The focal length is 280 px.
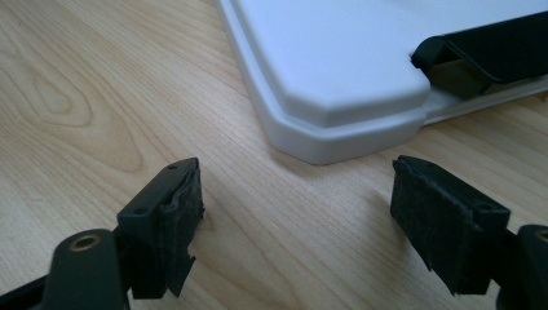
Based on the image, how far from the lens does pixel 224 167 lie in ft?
0.386

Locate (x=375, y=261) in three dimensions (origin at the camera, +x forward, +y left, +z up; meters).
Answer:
(0.101, -0.037, -0.038)

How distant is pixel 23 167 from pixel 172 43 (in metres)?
0.091

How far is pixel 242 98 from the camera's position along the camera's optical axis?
135 mm

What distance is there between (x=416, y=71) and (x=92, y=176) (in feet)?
0.443

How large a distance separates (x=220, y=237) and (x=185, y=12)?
0.447 feet

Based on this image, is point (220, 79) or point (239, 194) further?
point (220, 79)

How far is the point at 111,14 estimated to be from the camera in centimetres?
16.6

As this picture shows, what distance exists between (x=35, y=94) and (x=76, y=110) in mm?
25

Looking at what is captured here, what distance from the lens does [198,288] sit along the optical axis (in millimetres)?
96

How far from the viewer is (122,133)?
0.124 meters

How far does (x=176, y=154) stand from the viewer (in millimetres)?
120

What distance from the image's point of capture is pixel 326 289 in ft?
0.318

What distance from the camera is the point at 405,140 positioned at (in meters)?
0.124

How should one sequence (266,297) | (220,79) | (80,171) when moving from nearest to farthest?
(266,297)
(80,171)
(220,79)

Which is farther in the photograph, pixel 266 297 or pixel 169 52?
pixel 169 52

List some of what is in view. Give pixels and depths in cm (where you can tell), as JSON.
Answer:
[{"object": "black clasp", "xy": [485, 52]}, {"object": "lid", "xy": [336, 58], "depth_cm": 10.8}]

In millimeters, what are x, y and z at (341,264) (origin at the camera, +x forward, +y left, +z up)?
(101, -25, -39)
